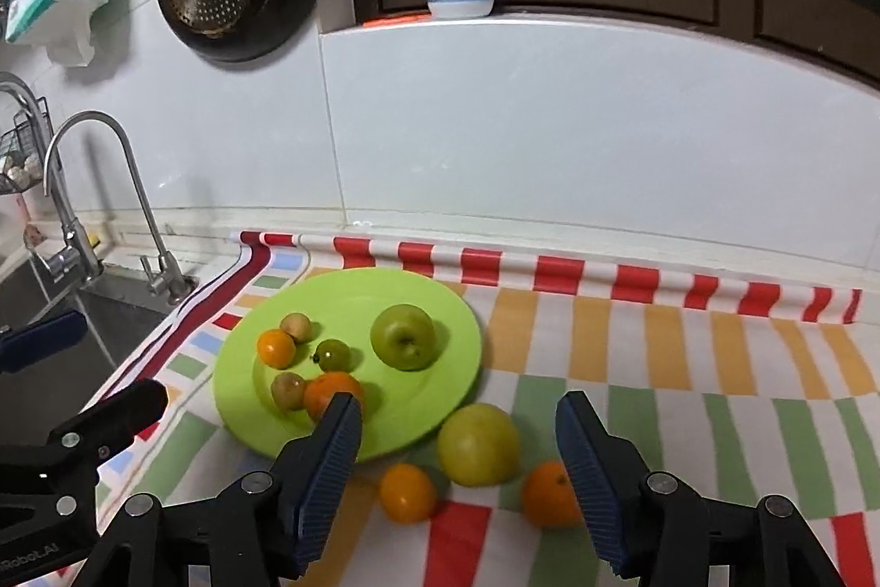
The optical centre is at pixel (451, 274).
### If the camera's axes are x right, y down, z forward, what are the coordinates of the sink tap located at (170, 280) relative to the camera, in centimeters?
(-35.3, -0.6, 43.2)

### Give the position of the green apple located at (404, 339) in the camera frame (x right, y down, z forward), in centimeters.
(-4.0, 3.9, 30.2)

